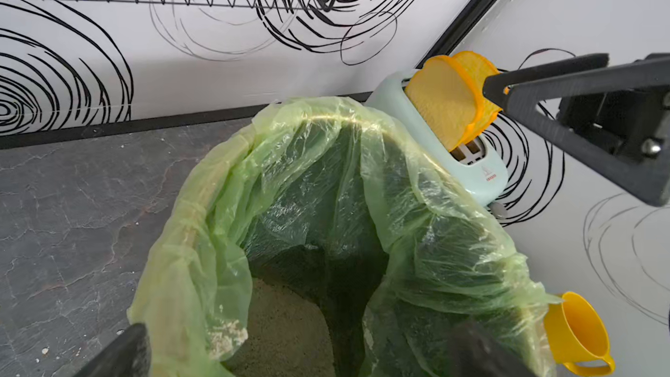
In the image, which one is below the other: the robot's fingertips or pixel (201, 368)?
Pixel (201, 368).
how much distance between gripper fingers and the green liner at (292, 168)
0.148 meters.
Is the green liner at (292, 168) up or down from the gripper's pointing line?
Down.
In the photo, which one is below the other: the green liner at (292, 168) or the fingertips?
The fingertips.
